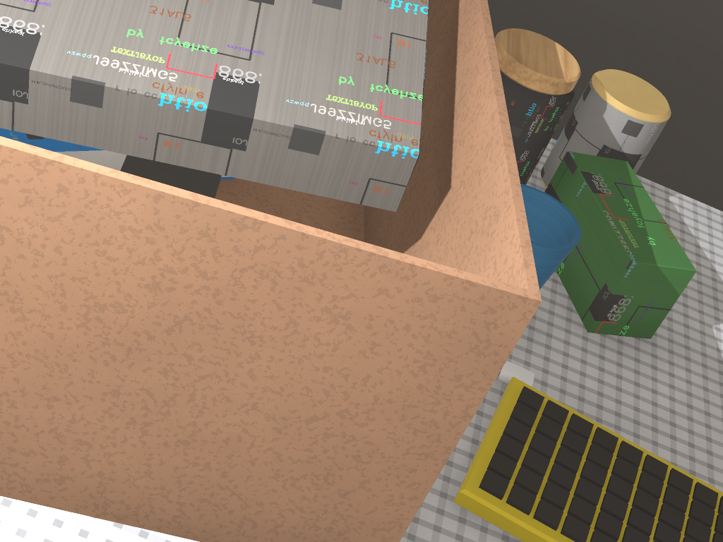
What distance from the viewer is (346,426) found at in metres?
0.646

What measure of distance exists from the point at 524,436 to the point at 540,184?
0.352 metres

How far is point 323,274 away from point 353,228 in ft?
1.283

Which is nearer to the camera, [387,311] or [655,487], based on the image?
[387,311]

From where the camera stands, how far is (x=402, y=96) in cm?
75.7

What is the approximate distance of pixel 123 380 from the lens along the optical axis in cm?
62.6

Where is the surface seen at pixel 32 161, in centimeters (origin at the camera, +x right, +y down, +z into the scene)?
(-14.0, -4.7, 54.6)

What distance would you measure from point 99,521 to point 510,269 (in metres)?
0.260

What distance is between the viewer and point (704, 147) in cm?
350.6

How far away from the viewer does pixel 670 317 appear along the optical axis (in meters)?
1.044

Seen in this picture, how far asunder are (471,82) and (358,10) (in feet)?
0.274

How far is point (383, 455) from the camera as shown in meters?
0.659

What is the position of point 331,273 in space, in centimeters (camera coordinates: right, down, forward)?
(-1.4, 0.1, 58.5)

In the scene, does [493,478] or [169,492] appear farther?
[493,478]

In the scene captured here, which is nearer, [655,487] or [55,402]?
[55,402]

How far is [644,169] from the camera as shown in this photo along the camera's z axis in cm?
327.6

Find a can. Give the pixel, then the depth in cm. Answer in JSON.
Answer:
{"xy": [612, 121], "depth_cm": 106.3}

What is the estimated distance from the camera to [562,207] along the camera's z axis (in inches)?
37.18
